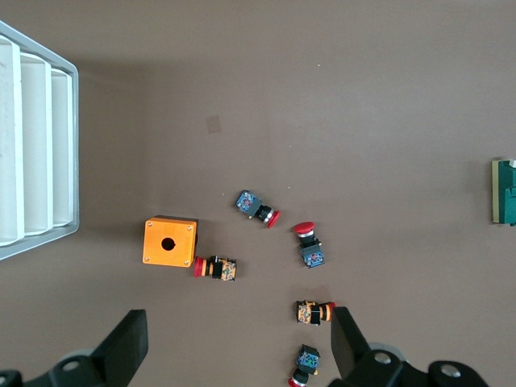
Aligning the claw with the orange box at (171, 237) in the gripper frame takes 13.6 cm left and 3.4 cm down.
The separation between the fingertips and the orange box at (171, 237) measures 37.0 cm.
